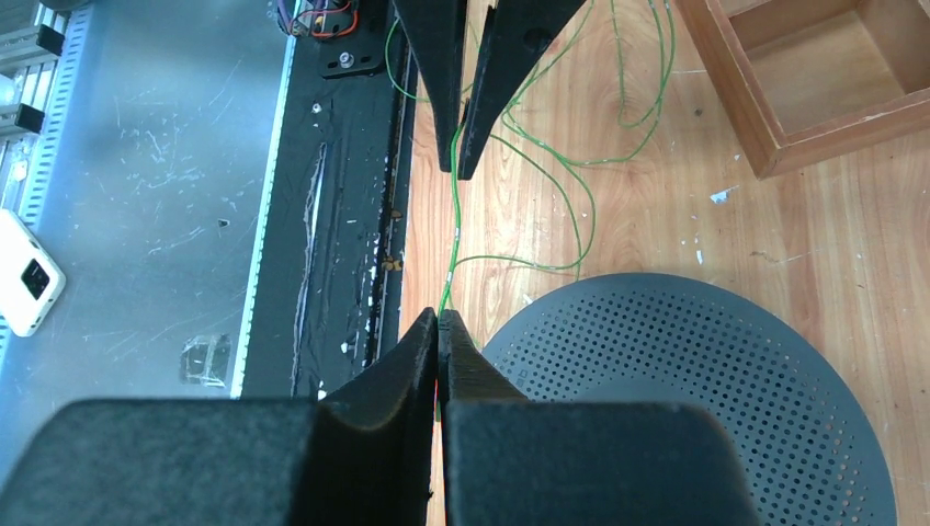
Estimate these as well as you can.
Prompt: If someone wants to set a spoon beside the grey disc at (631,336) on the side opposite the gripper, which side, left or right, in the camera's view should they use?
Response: right

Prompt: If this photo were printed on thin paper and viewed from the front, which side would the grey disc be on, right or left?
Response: right

